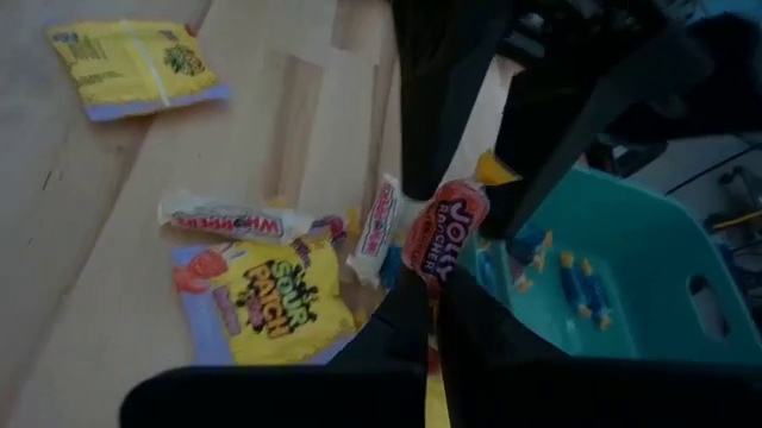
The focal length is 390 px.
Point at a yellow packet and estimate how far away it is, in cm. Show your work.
Position in the image: (268, 313)
Edge pixels: (186, 309), (337, 295)
Apparent size = √((337 - 186)² + (309 - 295)²) = 152 px
Physical size ≈ 7.5 cm
Distance = focal length · physical size / apparent size = 390 · 7.5 / 152 = 19.2 cm
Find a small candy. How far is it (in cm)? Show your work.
Position in the image: (270, 225)
Edge pixels: (160, 207), (308, 231)
Apparent size = √((308 - 160)² + (231 - 207)²) = 150 px
Physical size ≈ 7.6 cm
Distance = focal length · physical size / apparent size = 390 · 7.6 / 150 = 19.8 cm
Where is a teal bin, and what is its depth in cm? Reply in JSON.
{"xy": [623, 226], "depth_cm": 30.9}
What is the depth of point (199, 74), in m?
0.24
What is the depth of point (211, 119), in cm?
24.6
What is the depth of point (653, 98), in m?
0.12
